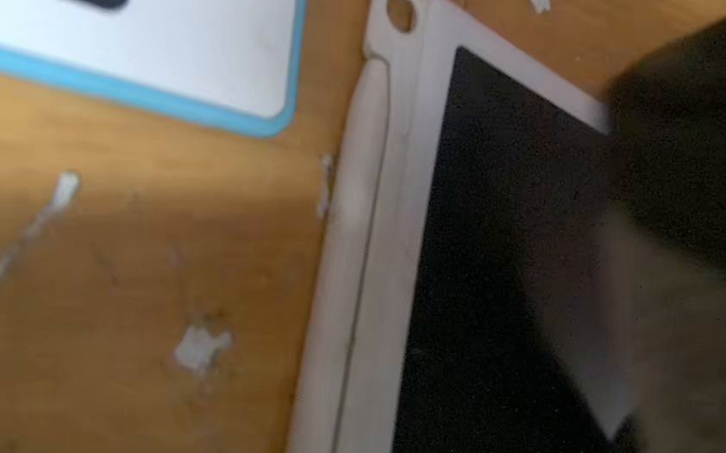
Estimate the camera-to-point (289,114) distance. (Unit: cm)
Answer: ~11 centimetres
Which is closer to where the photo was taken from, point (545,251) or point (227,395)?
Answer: Point (227,395)
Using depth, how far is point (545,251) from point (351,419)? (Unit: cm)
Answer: ~6 centimetres
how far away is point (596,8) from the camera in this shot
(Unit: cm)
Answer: ~16 centimetres
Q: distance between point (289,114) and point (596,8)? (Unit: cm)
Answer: ~10 centimetres
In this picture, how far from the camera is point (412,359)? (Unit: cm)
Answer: ~12 centimetres
